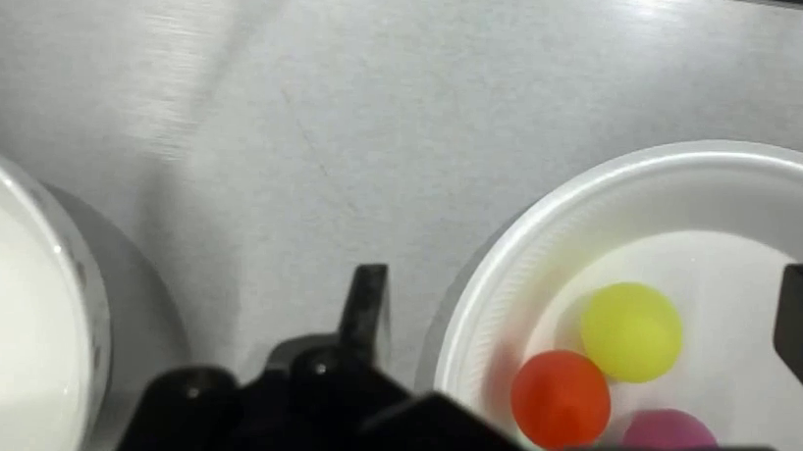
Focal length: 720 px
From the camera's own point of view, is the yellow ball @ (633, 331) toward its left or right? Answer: right
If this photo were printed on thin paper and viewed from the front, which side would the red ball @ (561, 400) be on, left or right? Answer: right
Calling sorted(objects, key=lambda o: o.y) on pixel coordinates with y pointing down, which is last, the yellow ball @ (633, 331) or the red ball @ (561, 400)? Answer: the red ball
